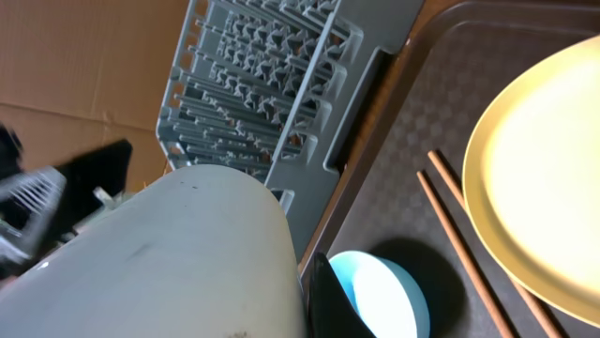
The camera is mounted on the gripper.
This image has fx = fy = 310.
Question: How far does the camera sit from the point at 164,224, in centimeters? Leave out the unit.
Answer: 7.6

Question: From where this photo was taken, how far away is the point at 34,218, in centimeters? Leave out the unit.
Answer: 24.3

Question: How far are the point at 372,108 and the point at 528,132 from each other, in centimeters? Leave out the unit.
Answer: 16.1

